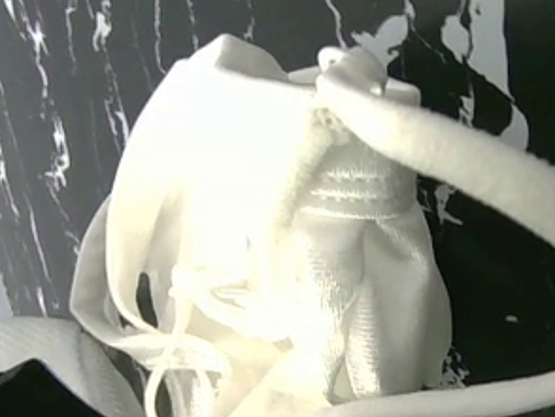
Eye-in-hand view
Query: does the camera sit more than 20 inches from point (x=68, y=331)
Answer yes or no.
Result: no
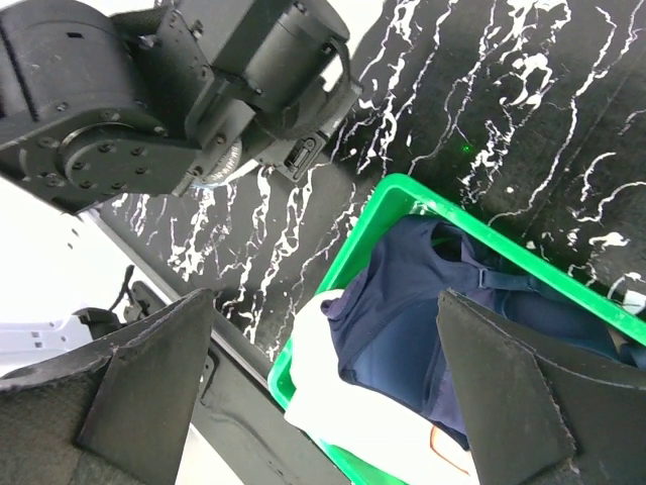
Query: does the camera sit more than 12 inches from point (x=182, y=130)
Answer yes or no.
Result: no
